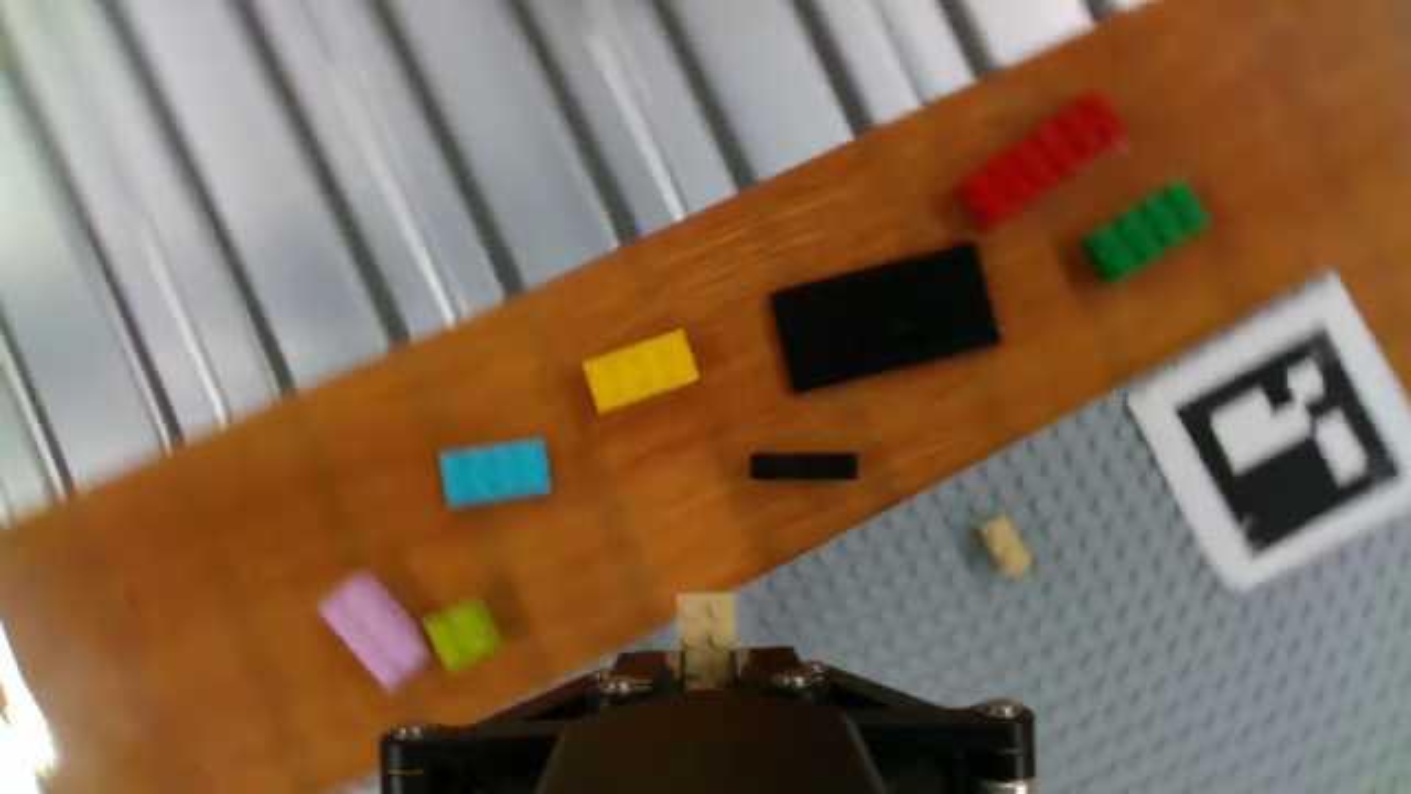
What's the grasp width for the green Lego block seen at <464, 629>? Tell me briefly.
Just about 1.9 centimetres.
Measure longest side of the red block seen at <1041, 162>. Answer in a sentence.
It measures roughly 4.9 centimetres.
Is the black block seen at <885, 318>'s width under 6 centimetres?
Yep
Compute the real length of the black block seen at <885, 318>. Tell me briefly.
Probably 6.3 centimetres.
Range to the green Lego block seen at <464, 629>? Tell me briefly.
Depth: 30.2 centimetres.
